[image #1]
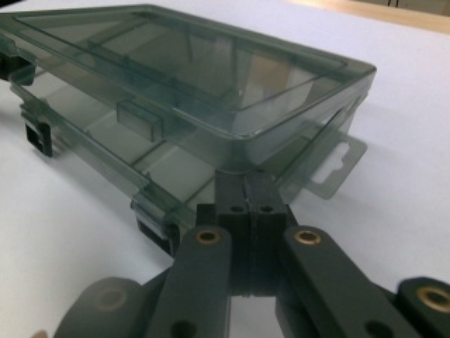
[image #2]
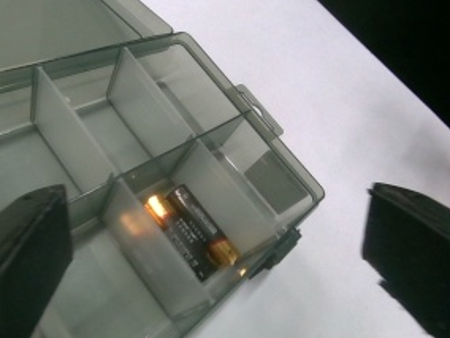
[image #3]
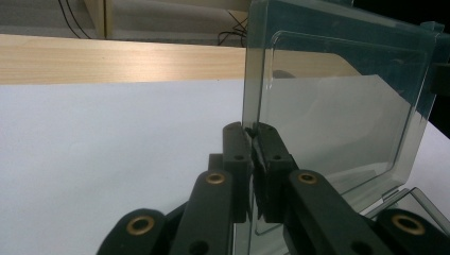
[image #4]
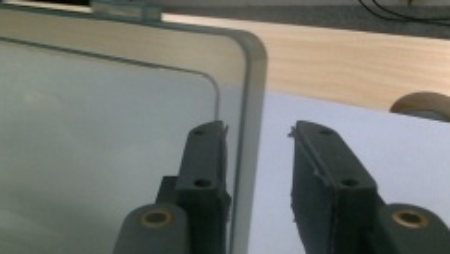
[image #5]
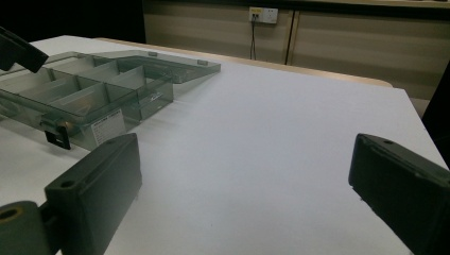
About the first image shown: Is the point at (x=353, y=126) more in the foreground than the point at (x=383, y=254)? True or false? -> false
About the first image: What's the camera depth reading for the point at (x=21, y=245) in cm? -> 15.8 cm
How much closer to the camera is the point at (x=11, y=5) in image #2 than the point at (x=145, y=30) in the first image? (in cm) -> 3.4 cm
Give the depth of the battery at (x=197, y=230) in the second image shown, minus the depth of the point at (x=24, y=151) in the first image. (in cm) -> -2.9 cm
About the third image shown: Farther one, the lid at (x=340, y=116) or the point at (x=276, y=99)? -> the lid at (x=340, y=116)
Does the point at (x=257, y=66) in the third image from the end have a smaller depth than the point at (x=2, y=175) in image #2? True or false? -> true
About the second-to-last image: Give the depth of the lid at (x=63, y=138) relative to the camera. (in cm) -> 17.5 cm
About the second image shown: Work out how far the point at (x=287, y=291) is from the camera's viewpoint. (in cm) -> 20.3 cm
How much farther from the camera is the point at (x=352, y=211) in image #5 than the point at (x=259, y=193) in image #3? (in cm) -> 8.7 cm
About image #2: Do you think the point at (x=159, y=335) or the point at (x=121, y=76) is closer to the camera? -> the point at (x=159, y=335)
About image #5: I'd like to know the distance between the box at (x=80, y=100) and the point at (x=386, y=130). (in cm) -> 33.3 cm
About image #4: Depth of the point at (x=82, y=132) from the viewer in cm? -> 17.0 cm
